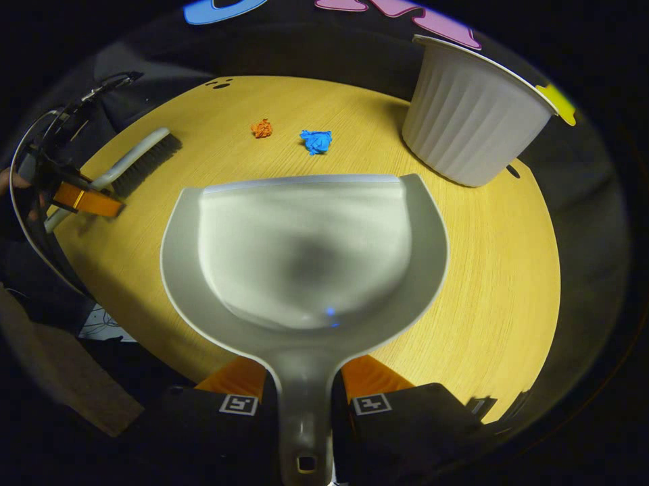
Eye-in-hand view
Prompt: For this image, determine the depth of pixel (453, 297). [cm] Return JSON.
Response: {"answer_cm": 20.6}

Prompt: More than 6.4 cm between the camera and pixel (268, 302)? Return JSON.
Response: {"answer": true}

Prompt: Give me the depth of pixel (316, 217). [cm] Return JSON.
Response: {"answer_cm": 17.7}

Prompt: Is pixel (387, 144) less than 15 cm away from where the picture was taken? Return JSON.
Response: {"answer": false}

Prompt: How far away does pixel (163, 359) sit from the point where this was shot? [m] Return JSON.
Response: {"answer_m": 0.143}

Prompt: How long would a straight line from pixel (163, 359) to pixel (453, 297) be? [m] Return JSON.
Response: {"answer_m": 0.321}

